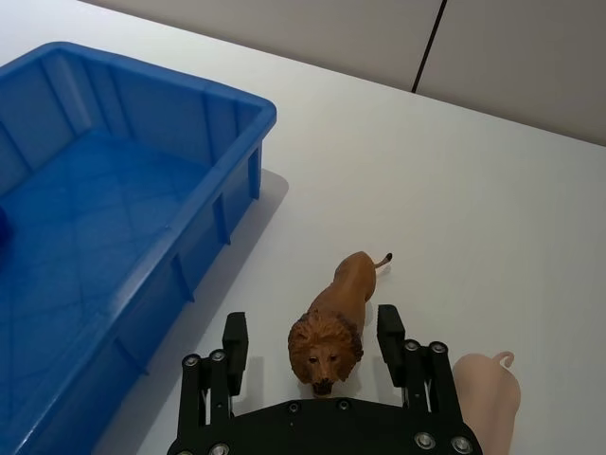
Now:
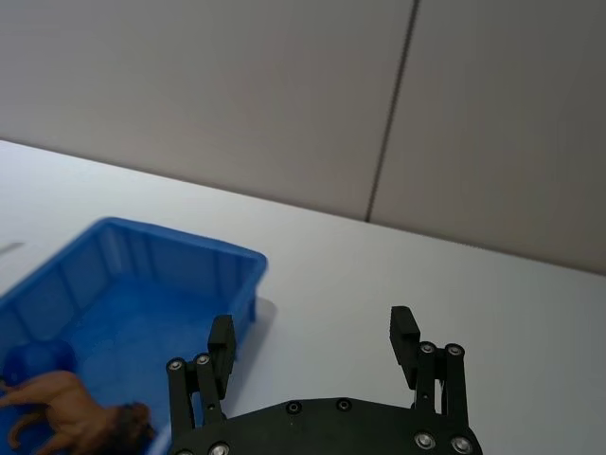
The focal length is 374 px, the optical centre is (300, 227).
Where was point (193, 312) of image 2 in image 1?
[178, 181]
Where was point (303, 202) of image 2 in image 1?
[332, 62]
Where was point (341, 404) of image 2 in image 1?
on the gripper
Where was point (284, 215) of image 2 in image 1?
[306, 77]
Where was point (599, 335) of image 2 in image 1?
out of view
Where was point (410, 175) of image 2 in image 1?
[484, 22]
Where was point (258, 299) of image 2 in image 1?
[264, 171]
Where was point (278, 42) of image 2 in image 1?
out of view
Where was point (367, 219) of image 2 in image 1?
[414, 89]
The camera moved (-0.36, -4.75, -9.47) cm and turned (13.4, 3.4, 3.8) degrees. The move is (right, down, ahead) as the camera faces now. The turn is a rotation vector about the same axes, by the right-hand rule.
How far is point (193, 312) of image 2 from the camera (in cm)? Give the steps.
Match in image 1: (178, 181)
Lens distortion: small
Corrected for the turn = (178, 181) rotated by (-13.4, -3.4, -3.8) degrees = (153, 278)
Shift in x = 153 - 193 = -40 px
Pixels from centre = 153 - 300 = -147 px
Depth = (focal length * move right - pixels from centre * move ahead) / shift = (374 * (-0.36) - (-147) * (-9.47)) / (-40) = (-134.64 - 1392.09) / (-40) = -1526.73 / (-40) = 38.2 cm
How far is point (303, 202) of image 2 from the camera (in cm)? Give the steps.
Match in image 1: (332, 62)
Lens distortion: small
Corrected for the turn = (332, 62) rotated by (-13.4, -3.4, -3.8) degrees = (301, 158)
Shift in y = 158 - 202 = -44 px
Pixels from centre = 158 - 227 = -69 px
Depth = (focal length * move down - pixels from centre * move ahead) / shift = (374 * (-4.75) - (-69) * (-9.47)) / (-44) = (-1776.5 - 653.43) / (-44) = -2429.93 / (-44) = 55.2 cm
